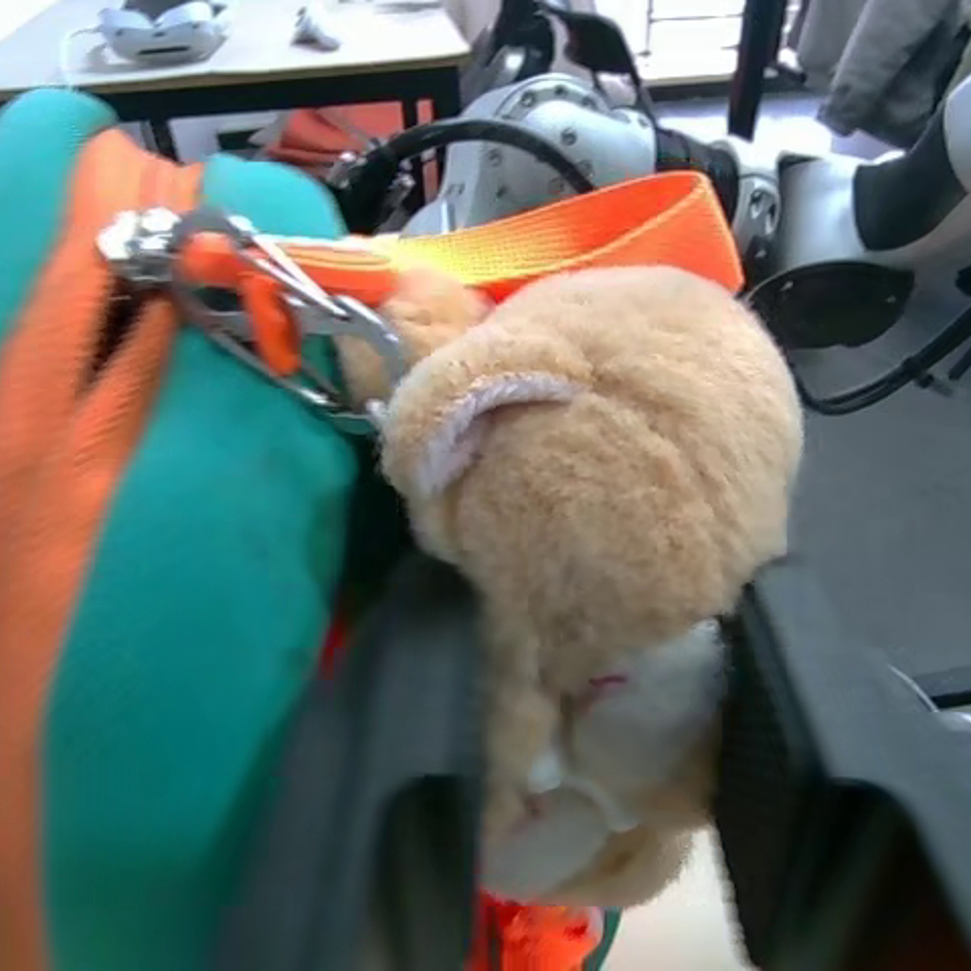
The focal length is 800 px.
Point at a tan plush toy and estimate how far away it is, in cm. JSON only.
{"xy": [593, 433], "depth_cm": 7.4}
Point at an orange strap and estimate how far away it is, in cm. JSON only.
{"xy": [660, 221], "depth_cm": 11.5}
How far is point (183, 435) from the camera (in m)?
0.080
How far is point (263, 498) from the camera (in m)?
0.082
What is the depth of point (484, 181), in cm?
26.6
